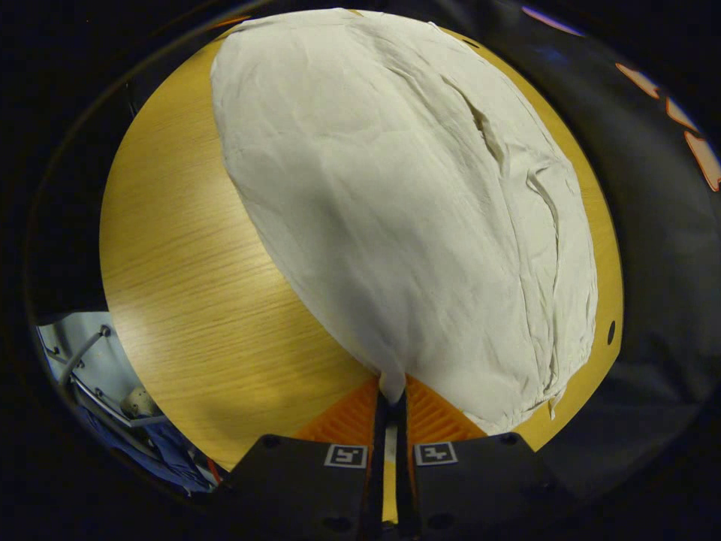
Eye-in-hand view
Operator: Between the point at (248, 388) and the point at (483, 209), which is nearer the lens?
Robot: the point at (248, 388)
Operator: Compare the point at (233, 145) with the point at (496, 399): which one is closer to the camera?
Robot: the point at (233, 145)
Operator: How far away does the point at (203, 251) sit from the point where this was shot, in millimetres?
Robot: 107mm
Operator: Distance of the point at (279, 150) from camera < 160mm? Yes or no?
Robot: yes
